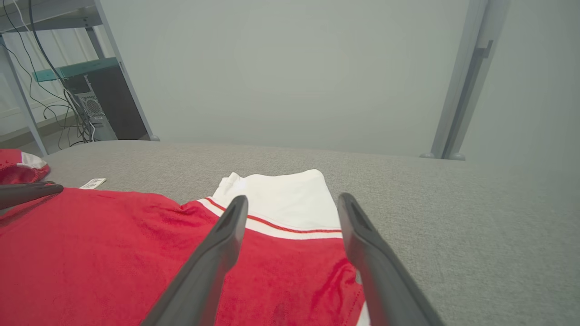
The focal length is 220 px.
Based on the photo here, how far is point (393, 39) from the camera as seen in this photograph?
476 millimetres

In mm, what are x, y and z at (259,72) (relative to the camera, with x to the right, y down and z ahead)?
(-78, -239, 597)

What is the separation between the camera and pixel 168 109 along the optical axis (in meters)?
0.730

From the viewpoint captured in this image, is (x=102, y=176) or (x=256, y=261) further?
(x=102, y=176)

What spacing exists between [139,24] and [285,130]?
0.496 metres

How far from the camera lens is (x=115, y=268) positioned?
0.186 meters

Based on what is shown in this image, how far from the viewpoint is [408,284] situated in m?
0.064

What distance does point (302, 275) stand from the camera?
6.57 inches

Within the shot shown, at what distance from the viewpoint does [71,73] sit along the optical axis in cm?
90.4

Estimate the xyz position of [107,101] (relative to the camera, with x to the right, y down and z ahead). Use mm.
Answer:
(-884, -295, 1068)

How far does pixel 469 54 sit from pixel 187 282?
2.000ft

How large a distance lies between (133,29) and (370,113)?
69.2 cm

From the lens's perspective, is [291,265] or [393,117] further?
[393,117]

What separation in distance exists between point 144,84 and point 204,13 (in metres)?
0.315

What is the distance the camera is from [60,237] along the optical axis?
22.4cm

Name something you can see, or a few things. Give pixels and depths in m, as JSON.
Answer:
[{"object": "metal post", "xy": [457, 82], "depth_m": 0.481}]

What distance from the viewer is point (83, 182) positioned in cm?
33.0

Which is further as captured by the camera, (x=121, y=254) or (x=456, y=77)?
(x=456, y=77)
